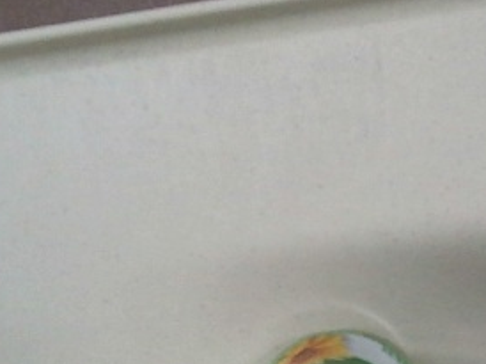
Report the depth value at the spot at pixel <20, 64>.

About 219 mm

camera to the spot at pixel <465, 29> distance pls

About 192 mm

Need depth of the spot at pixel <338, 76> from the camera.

About 200 mm

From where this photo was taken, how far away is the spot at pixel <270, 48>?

About 204 mm

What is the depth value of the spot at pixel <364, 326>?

About 200 mm

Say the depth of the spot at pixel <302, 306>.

About 204 mm

